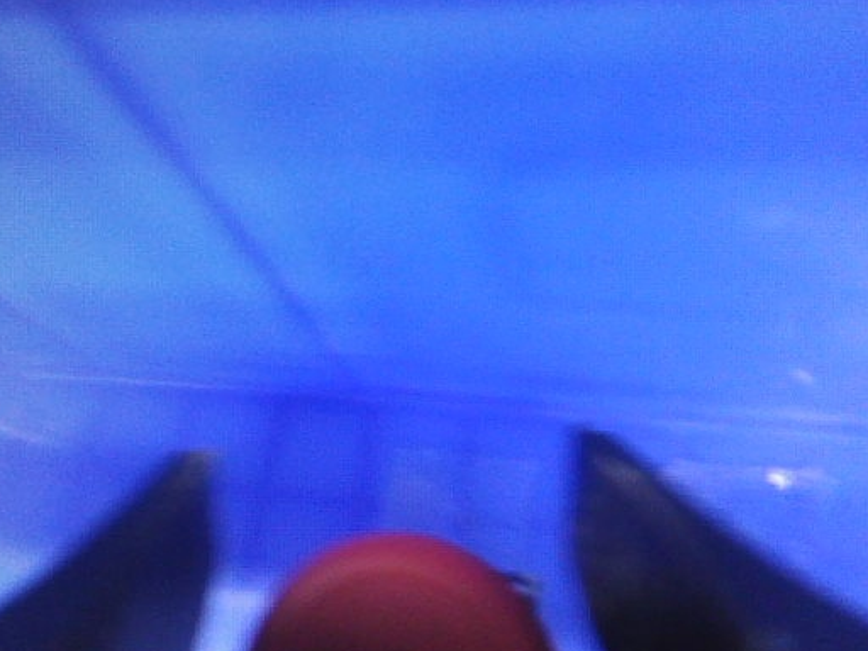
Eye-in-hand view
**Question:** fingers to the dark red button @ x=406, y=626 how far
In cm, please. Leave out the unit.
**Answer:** 2.2

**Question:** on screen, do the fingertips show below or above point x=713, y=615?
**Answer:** above

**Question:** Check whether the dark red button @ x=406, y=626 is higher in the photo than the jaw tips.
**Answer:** no

